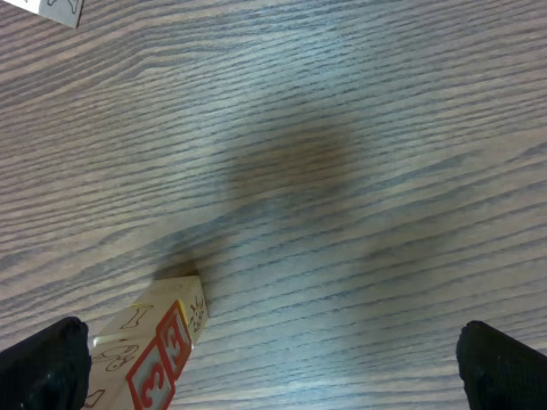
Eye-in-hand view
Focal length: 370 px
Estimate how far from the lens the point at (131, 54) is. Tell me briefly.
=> Close to 8 in.
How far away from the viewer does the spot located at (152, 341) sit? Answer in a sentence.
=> That's 6 in.
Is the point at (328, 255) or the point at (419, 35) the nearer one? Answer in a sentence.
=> The point at (419, 35) is in front.
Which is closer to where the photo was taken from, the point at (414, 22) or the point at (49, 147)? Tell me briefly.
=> The point at (414, 22), it seems.
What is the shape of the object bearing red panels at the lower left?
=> A rectangular box shape
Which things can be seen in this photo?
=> A wood-grain surface, a white and red box-shaped object, part of a pale object at the top left, and black gripper fingers
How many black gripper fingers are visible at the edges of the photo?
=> Two
